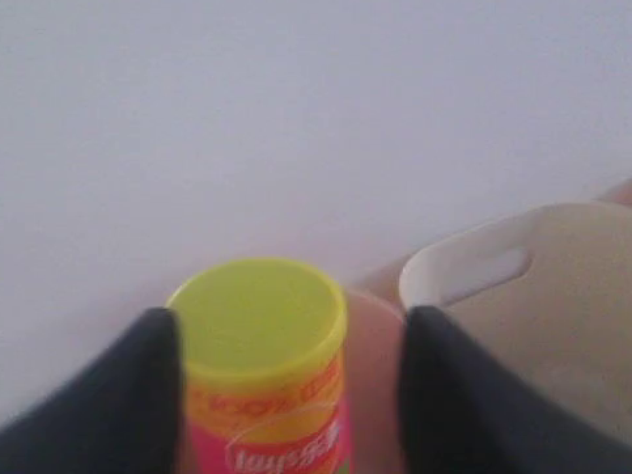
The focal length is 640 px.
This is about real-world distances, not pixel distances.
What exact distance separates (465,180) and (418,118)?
0.06 meters

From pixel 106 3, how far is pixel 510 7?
21.3cm

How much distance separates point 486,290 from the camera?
0.44 m

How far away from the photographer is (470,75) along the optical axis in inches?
14.10

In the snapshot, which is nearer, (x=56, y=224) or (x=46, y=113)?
(x=46, y=113)

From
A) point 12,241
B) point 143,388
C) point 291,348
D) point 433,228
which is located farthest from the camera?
point 433,228

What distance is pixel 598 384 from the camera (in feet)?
1.55

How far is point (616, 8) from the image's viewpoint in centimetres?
38.1

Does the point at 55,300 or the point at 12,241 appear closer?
the point at 12,241

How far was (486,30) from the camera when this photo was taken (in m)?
0.35

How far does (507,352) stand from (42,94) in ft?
1.17

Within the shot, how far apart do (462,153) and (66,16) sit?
0.761ft

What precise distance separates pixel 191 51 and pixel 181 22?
1.3 cm

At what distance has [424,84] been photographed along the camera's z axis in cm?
34.8

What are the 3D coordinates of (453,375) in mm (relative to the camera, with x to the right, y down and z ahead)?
(19, 19, 93)

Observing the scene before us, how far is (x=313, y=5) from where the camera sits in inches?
11.71

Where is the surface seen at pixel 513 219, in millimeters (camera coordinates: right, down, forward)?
(129, -12, 426)

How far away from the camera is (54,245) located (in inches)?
11.79

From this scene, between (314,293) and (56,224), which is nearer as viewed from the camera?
(314,293)

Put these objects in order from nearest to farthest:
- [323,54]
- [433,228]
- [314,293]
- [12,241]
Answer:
[314,293], [12,241], [323,54], [433,228]

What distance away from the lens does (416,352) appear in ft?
0.34

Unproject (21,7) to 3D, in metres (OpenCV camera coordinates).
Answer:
(-0.114, -0.089, 0.245)

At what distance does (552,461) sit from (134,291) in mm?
286
